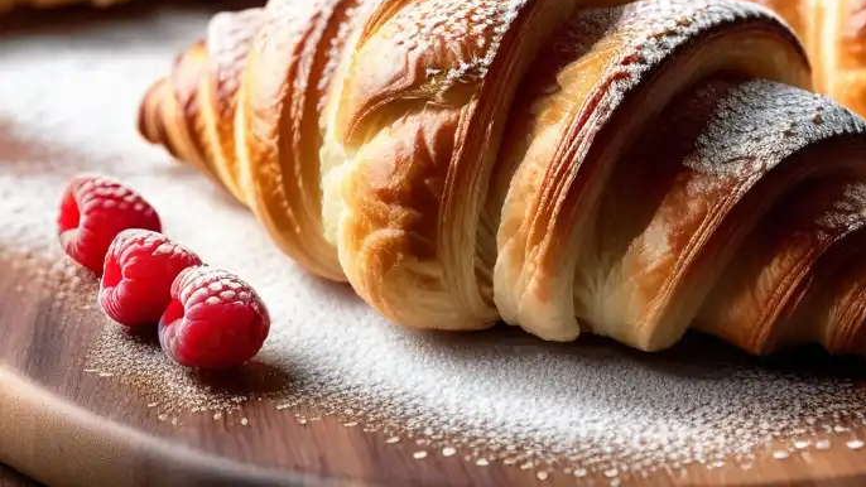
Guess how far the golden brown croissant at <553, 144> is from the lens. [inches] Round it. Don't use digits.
twenty inches
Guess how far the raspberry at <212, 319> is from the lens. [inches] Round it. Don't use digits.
nineteen inches
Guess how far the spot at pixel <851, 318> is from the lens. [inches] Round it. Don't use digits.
nineteen inches
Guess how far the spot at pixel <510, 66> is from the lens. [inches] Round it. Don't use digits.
twenty inches
